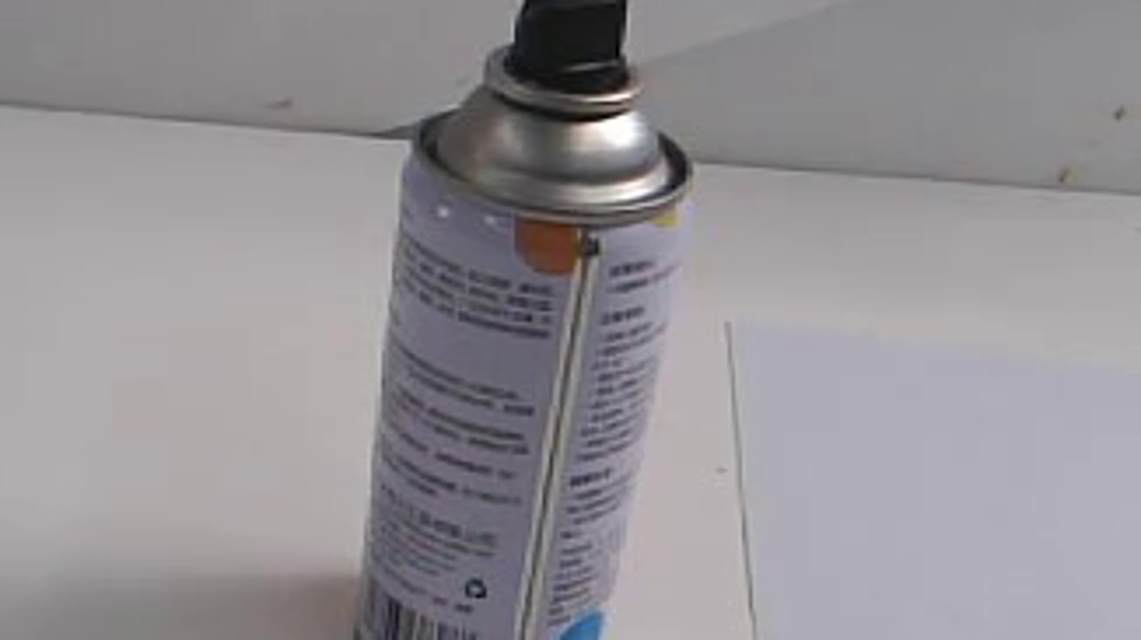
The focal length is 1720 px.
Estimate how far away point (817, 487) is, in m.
0.499
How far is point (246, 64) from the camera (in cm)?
67.3
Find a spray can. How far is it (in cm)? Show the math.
Position in the image: (505, 424)
Edges: (385, 330), (658, 373)
Size in the image = √((658 − 385)² + (373 − 330)²) = 276 px
Real size ≈ 5.7 cm
Distance from the camera = focal length × real size / size in the image = 1720 × 5.7 / 276 = 35.5 cm
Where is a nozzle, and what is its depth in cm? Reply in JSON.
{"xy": [565, 22], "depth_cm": 32.6}
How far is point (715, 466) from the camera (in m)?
0.503
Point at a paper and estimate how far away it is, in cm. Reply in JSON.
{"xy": [1128, 564], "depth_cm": 47.8}
